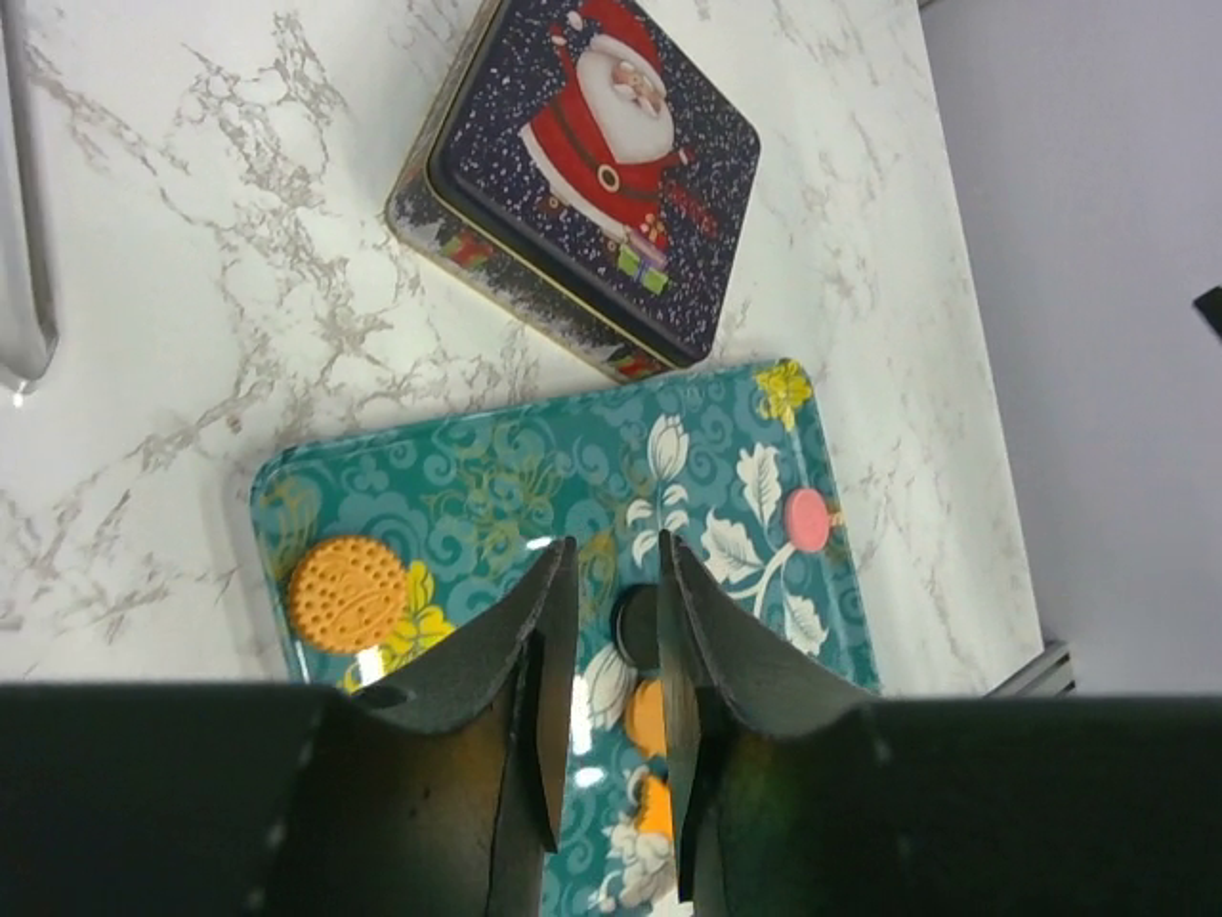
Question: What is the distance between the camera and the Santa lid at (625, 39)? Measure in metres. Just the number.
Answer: 0.384

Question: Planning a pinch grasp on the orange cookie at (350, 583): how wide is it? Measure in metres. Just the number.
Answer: 0.047

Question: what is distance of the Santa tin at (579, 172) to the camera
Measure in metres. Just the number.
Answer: 0.350

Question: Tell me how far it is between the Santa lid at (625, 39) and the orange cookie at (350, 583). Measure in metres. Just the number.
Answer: 0.301

